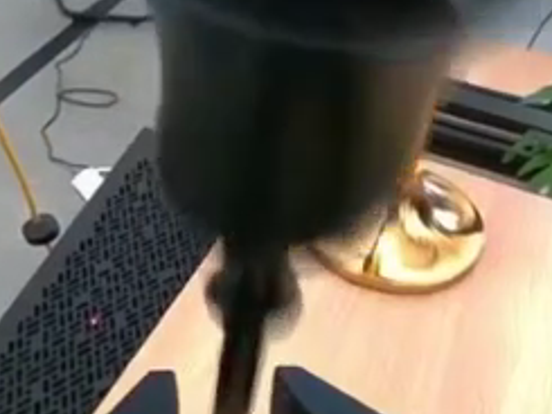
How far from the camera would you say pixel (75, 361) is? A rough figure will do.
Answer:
Approximately 28 in
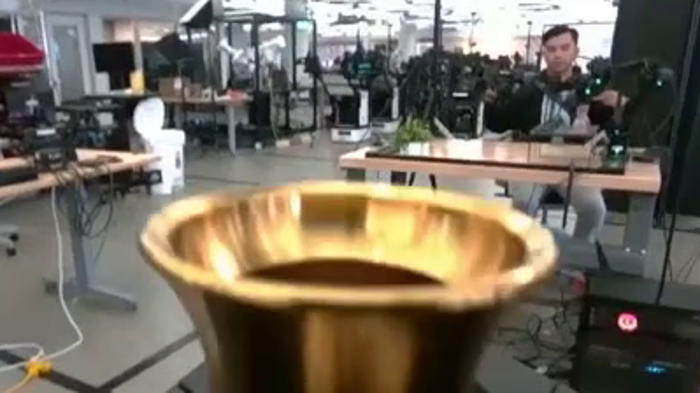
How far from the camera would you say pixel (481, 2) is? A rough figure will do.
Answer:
Approximately 202 in
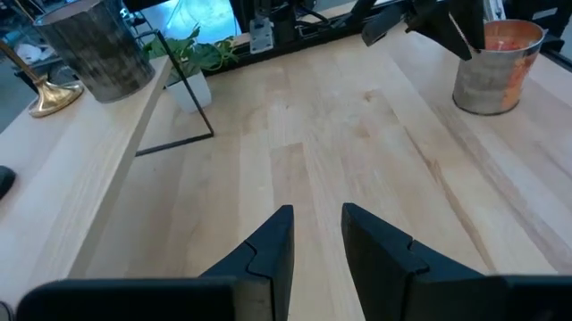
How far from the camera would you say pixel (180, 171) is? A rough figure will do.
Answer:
Approximately 18 in
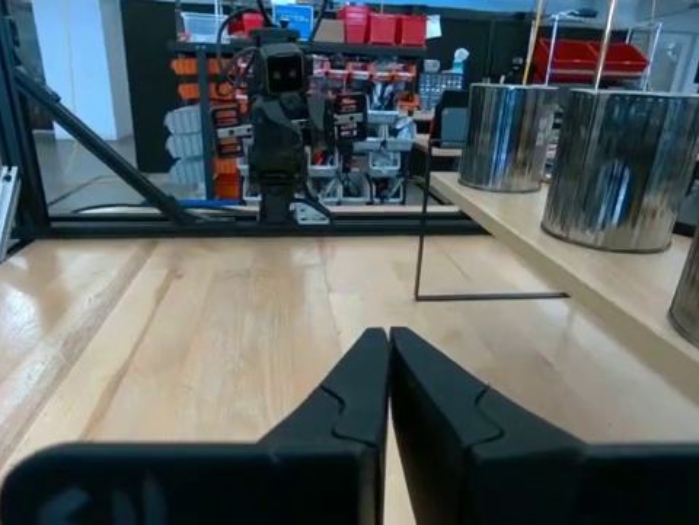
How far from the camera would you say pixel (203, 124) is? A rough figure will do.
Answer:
Approximately 106 in
